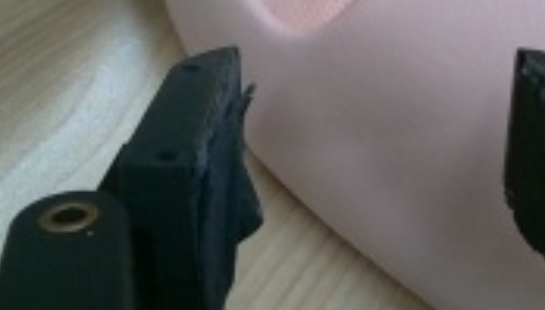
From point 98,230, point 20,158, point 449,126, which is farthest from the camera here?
point 20,158

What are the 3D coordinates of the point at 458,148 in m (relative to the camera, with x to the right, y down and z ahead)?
(0.036, -0.001, 0.130)

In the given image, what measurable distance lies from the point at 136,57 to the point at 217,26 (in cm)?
3.0

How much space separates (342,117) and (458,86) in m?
0.024

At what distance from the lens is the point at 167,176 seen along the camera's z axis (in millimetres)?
75

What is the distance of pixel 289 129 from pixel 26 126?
59 millimetres

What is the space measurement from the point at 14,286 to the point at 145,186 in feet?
0.055

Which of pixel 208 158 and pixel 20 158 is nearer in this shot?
pixel 208 158

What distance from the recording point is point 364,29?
0.131 meters

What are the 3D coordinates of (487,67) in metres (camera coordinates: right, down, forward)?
(0.040, -0.017, 0.125)

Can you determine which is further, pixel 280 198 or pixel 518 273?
pixel 280 198

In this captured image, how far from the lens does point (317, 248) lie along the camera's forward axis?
166 millimetres

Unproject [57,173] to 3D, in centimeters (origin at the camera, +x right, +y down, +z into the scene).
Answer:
(-4.7, 0.4, 15.3)

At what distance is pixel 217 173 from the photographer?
8.6cm

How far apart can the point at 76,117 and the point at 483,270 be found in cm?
9.6

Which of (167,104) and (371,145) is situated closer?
(167,104)

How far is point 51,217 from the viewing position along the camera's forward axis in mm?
75

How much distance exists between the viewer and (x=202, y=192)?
80 mm

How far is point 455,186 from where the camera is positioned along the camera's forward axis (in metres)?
0.134

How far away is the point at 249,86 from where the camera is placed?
0.134 metres

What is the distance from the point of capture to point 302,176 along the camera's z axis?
0.152 metres

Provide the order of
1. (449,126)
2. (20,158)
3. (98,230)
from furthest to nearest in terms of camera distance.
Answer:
1. (20,158)
2. (449,126)
3. (98,230)

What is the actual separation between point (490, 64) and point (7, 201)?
0.103 m
